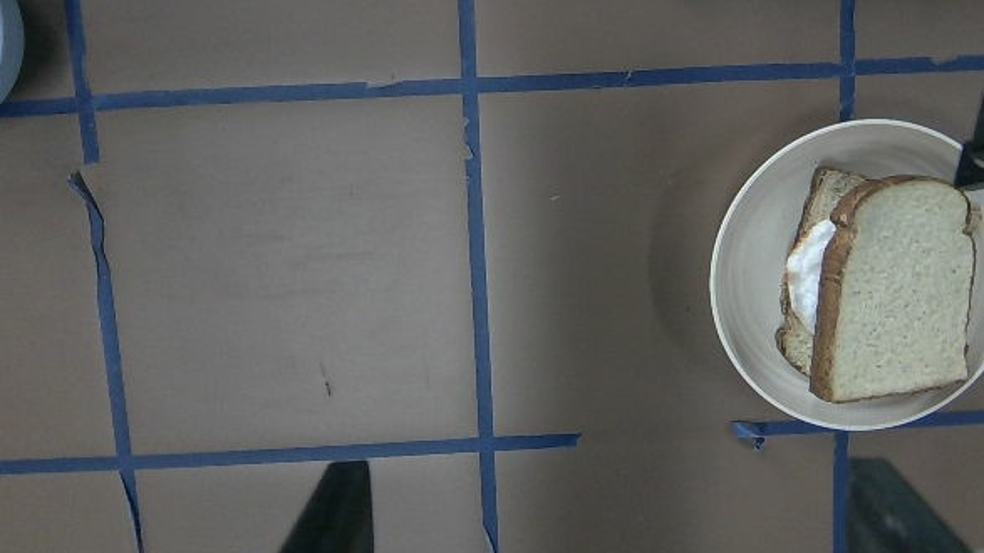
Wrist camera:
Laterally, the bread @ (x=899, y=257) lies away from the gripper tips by 20.3cm right.
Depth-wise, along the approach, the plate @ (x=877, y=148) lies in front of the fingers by 33.9cm.
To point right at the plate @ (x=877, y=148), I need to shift 20.1cm right and 5.5cm up.
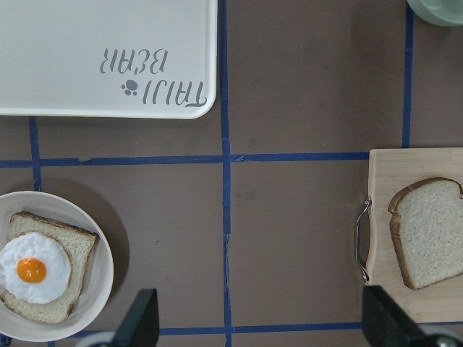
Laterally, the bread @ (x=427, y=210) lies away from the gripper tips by 23.6cm right.
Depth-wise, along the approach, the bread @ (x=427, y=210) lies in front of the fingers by 26.7cm.
